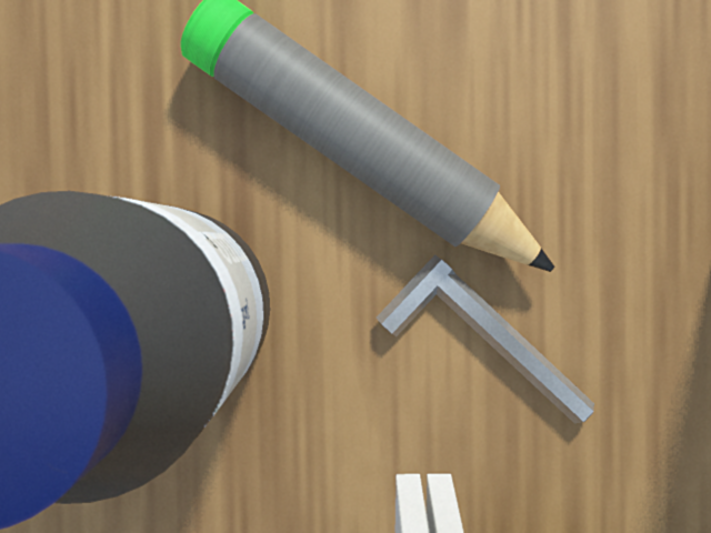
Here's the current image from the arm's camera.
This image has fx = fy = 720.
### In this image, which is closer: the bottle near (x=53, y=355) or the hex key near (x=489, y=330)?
bottle

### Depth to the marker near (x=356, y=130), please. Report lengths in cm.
14.8

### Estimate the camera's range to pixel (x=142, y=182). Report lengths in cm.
16.3

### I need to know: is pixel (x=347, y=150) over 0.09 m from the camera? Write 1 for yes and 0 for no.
1

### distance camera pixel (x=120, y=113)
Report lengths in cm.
16.3

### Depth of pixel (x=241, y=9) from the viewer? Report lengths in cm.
14.9

